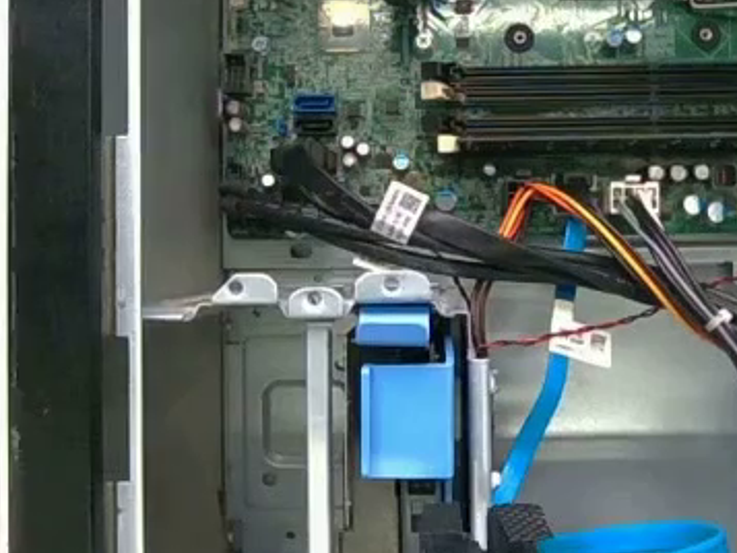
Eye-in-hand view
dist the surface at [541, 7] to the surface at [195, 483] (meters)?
0.227 meters
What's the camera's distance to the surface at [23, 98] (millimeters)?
179 millimeters
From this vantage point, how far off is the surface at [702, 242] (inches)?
12.8 inches
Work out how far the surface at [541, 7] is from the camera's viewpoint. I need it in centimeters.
32.2 centimeters
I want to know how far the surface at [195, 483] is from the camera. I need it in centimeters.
30.4 centimeters
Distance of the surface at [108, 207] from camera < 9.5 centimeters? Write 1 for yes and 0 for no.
0
